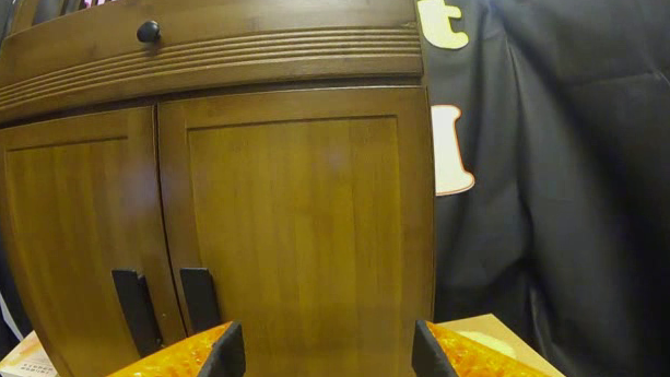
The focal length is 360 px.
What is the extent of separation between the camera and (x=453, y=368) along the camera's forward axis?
0.332 feet

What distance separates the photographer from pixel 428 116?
12.79 inches

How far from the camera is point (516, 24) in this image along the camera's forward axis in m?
0.922

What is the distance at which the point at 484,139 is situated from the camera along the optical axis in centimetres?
107.6

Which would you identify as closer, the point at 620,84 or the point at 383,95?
the point at 383,95

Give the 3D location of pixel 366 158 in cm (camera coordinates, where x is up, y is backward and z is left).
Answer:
(3.2, -32.9, -3.0)

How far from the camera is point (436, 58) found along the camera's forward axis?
1.051 m

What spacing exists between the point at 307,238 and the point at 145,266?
18.4 cm

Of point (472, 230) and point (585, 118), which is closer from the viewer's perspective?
point (585, 118)

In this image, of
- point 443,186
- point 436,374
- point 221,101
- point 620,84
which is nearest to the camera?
point 436,374

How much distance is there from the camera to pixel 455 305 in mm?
1142

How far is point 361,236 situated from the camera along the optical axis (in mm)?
340

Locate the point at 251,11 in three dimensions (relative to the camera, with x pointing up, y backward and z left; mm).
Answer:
(209, -315, 86)

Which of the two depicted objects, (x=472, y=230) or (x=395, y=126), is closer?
(x=395, y=126)

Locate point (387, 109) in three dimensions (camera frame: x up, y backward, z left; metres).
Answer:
(0.085, -0.323, -0.050)

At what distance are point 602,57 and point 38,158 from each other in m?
1.114

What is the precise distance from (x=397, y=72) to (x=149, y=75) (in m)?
0.258

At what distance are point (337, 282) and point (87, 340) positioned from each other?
361 mm

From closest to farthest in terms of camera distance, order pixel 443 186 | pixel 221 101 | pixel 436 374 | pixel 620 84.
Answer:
1. pixel 436 374
2. pixel 221 101
3. pixel 620 84
4. pixel 443 186

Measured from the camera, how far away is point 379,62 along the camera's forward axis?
0.321m

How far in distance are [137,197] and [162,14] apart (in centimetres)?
23.1

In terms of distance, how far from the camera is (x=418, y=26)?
0.319 m

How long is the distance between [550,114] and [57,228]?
3.721ft
